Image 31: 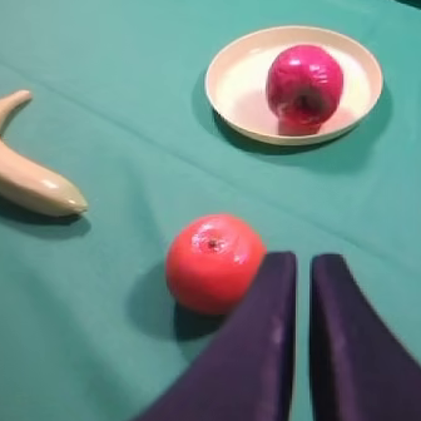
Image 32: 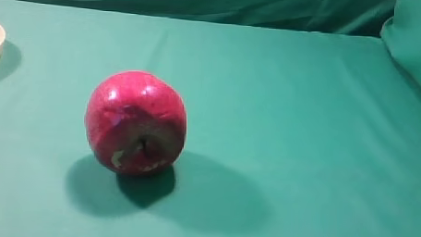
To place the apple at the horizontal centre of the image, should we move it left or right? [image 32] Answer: Right
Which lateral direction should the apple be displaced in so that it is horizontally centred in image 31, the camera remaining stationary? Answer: Left
